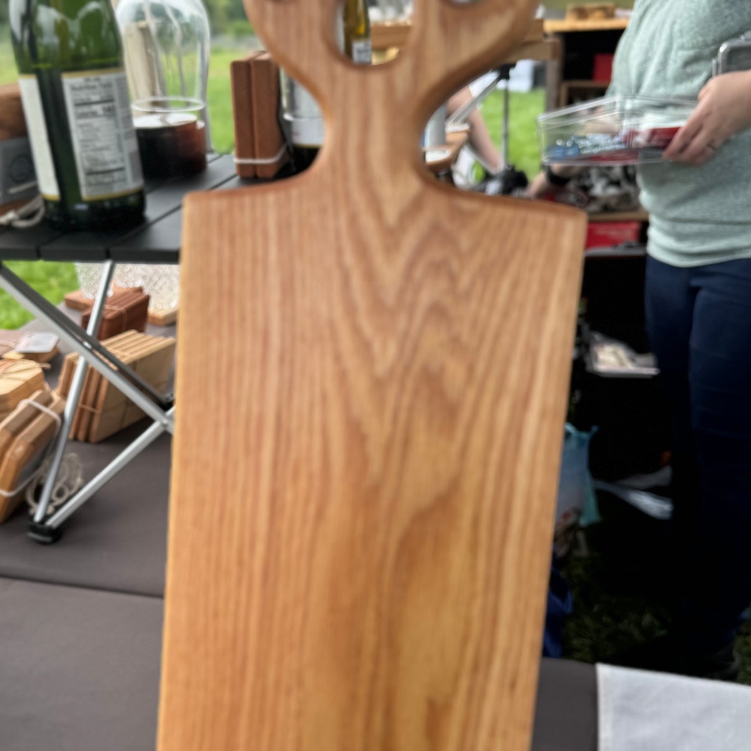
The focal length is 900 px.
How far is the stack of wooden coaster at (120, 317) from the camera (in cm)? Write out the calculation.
Edge pixels: (118, 288), (118, 334)
Physical size ≈ 8.2 cm
Apparent size = 334 - 288 = 46 px
Depth = focal length × physical size / apparent size = 900 × 8.2 / 46 = 160.4 cm
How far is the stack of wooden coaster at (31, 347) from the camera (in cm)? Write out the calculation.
Edge pixels: (13, 345), (58, 352)
Physical size ≈ 8.0 cm
Apparent size = √((58 - 13)² + (352 - 345)²) = 46 px
Depth = focal length × physical size / apparent size = 900 × 8.0 / 46 = 156.5 cm
